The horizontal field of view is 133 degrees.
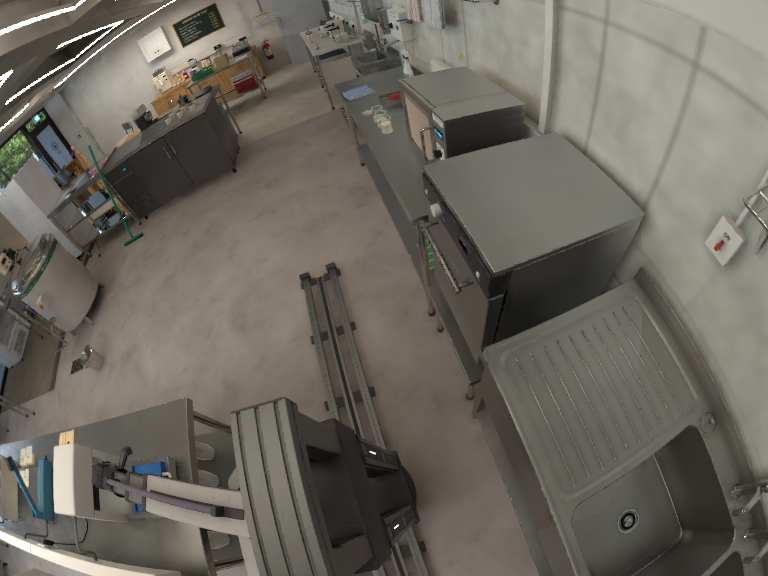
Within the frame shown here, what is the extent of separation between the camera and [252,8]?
15.351 ft

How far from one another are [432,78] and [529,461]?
146.5cm

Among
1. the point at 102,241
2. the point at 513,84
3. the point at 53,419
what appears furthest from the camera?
the point at 102,241

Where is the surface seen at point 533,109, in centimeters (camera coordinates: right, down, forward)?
(60.4, -72.1, 110.2)

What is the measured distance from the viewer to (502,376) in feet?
2.688

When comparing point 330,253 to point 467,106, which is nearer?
point 467,106

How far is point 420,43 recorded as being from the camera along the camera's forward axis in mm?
1820

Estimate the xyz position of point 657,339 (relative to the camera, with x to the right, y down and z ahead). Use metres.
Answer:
(0.841, 0.158, 0.760)

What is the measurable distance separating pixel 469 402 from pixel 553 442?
0.968 m

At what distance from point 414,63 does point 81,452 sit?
9.684 feet

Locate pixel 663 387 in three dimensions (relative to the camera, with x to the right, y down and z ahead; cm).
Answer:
(80.9, 28.8, 68.1)

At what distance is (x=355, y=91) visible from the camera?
6.950ft

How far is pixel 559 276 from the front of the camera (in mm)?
844

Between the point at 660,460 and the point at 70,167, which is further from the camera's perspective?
the point at 70,167

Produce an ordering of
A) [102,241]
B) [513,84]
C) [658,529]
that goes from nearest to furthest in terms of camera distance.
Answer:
[658,529]
[513,84]
[102,241]

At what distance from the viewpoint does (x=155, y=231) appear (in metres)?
3.204

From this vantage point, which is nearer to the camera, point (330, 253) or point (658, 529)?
point (658, 529)

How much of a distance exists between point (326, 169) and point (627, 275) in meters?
2.780

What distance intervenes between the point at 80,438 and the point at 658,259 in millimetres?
2403

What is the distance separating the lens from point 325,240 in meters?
2.496

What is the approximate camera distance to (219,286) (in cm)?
246.1

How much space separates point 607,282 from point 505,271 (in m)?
0.611

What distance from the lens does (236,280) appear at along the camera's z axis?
2.456m
